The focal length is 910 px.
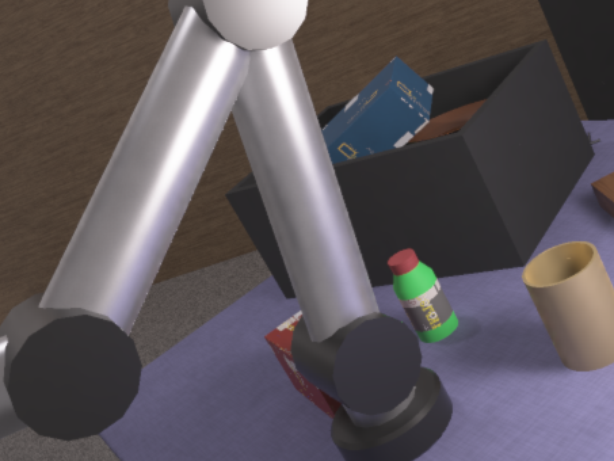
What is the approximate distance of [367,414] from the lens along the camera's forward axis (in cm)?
77.7

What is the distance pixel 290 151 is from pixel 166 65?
11.7 centimetres

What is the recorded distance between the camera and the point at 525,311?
91.8 cm

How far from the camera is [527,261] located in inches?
39.68

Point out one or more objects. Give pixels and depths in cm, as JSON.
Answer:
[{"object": "box", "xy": [380, 114], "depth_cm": 109.1}, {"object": "mug", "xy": [579, 305], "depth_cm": 75.0}, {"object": "bottle", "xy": [422, 297], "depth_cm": 93.7}]

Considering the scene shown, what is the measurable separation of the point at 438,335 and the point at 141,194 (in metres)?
0.407

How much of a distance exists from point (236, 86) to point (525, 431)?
0.368 metres

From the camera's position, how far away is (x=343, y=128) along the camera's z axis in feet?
3.694

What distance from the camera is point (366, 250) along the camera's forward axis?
112.4cm

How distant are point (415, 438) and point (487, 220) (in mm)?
299

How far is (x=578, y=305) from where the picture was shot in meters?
0.750

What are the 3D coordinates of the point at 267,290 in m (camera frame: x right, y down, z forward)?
(-0.055, 0.086, 1.326)

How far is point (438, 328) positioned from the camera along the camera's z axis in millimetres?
950

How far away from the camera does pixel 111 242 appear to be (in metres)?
0.658

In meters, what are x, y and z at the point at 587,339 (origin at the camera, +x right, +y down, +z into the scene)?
(0.239, 0.094, 0.762)
